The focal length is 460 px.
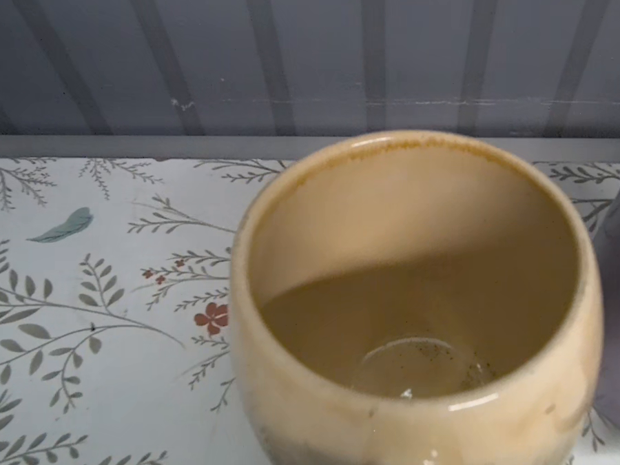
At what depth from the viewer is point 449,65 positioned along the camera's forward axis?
0.824ft

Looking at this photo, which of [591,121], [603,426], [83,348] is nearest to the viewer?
[603,426]

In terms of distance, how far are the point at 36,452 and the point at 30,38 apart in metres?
0.20

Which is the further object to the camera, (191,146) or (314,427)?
(191,146)

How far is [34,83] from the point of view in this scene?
0.999 feet

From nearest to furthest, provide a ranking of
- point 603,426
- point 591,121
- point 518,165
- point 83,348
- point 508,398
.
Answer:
point 508,398
point 518,165
point 603,426
point 83,348
point 591,121

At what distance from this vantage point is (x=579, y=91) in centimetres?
24.8

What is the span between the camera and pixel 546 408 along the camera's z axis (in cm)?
7.9

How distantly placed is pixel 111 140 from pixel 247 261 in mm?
236

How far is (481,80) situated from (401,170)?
0.505ft

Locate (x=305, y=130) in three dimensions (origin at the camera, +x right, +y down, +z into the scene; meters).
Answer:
(0.001, -0.059, 0.300)

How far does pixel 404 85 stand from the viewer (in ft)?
0.87

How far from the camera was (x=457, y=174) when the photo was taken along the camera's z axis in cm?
12.9

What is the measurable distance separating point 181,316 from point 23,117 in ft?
0.60

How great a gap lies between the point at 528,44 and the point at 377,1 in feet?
0.27

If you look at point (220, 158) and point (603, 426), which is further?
point (220, 158)

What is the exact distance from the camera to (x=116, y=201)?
259 millimetres

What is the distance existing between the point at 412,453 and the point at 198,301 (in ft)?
0.51

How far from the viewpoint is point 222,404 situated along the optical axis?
0.19 meters

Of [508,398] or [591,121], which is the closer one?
[508,398]

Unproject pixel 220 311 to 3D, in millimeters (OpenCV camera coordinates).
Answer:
(-36, 33, 214)

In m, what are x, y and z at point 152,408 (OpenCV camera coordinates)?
(-0.058, 0.065, 0.192)

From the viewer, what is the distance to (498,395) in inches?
3.02
